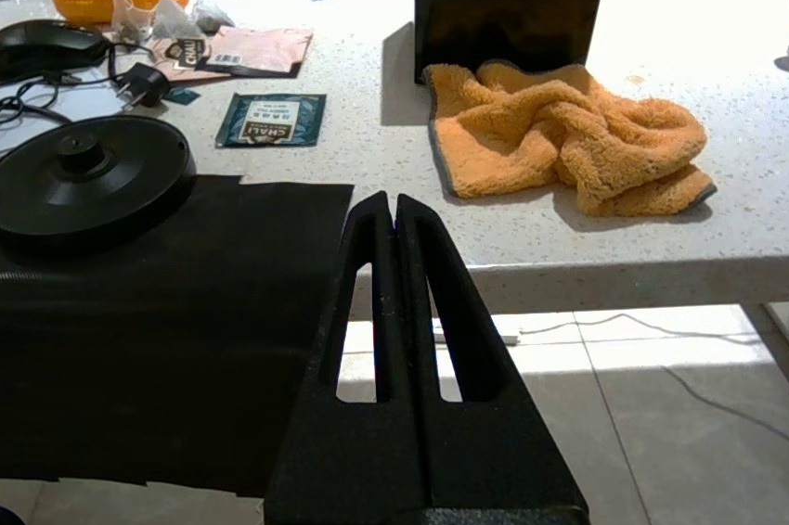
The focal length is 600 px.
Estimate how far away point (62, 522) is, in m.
1.14
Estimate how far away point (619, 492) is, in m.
1.11
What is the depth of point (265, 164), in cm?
40.7
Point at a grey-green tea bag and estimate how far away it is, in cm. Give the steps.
Position in the image: (271, 120)
Edges: (224, 120), (321, 120)
Span in pixels = 321 - 224 = 97 px
True span: about 7.2 cm
Distance from the camera = focal length * true span / span in pixels = 600 * 7.2 / 97 = 44.5 cm
